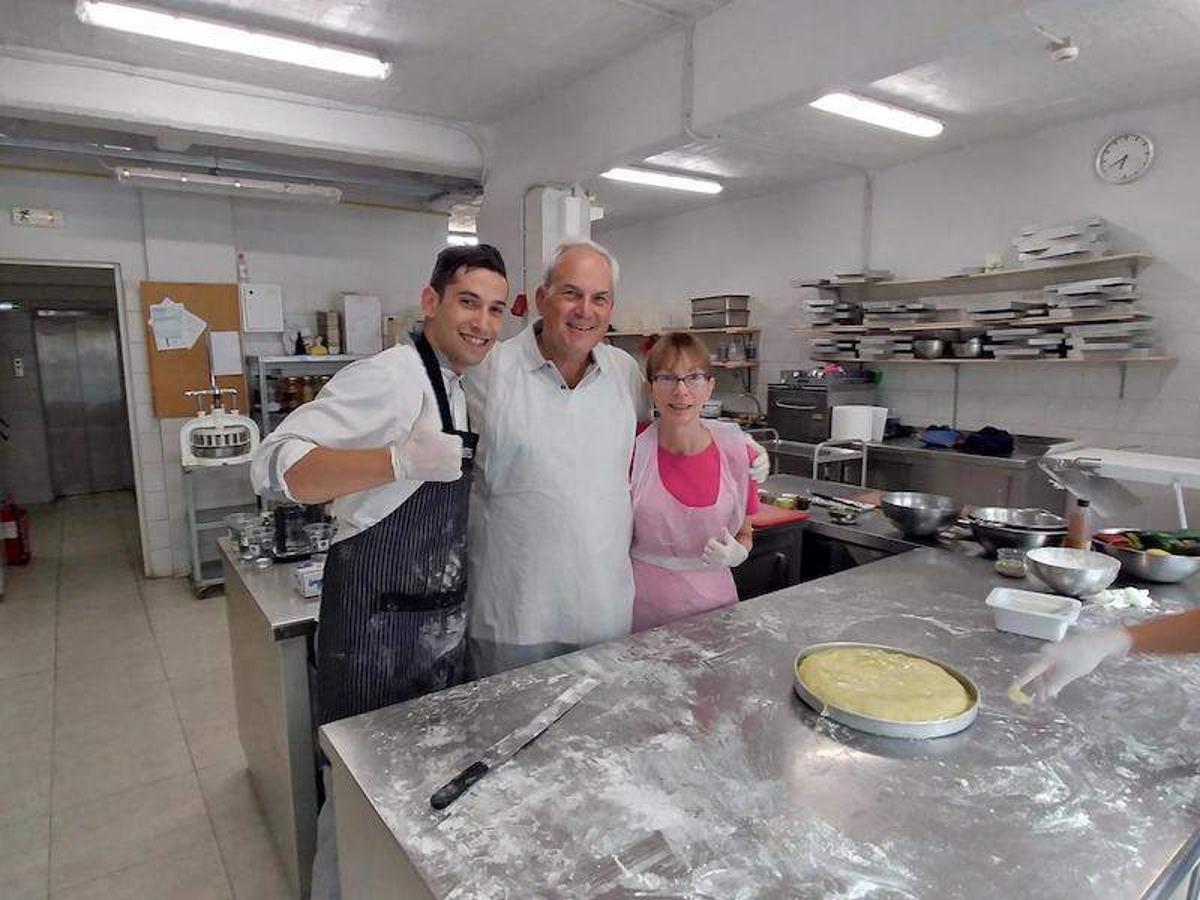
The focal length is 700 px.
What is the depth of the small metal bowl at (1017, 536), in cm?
217.8
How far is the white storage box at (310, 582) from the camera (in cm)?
197.0
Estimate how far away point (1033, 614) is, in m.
1.643
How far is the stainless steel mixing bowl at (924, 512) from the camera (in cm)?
244.1
